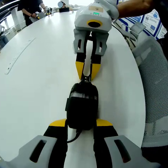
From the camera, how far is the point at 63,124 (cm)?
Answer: roughly 8.6 cm
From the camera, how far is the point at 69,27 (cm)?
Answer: roughly 40.8 cm
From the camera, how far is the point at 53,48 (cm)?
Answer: roughly 28.1 cm
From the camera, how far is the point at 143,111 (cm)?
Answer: roughly 17.9 cm
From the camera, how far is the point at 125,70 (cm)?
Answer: roughly 24.5 cm
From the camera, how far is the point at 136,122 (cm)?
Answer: roughly 16.5 cm
